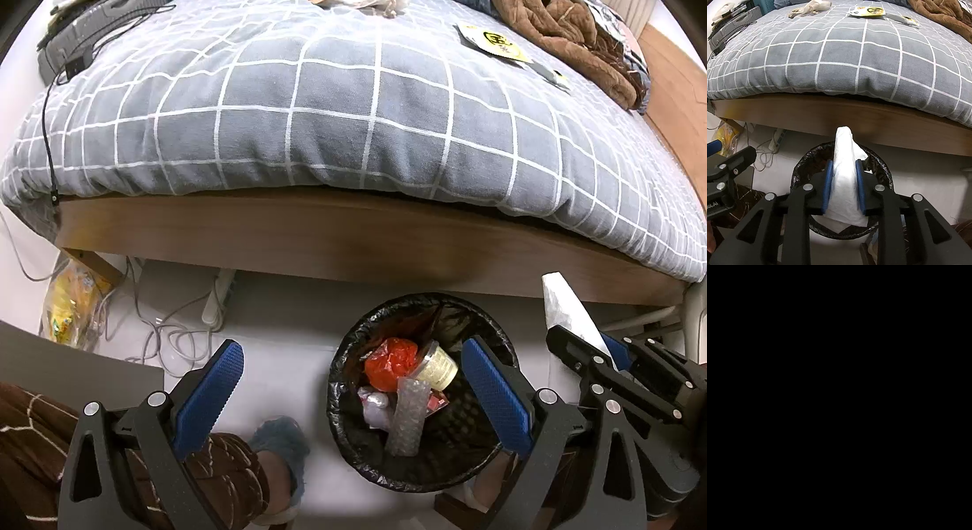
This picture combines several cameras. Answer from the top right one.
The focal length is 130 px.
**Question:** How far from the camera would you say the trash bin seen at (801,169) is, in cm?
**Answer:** ~33.6 centimetres

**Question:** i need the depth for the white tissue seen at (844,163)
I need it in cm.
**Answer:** ~10.5 centimetres

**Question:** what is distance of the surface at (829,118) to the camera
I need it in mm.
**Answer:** ~265 millimetres

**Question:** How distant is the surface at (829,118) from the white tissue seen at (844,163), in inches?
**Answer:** ~6.7 inches

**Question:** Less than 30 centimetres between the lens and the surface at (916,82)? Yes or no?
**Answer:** yes

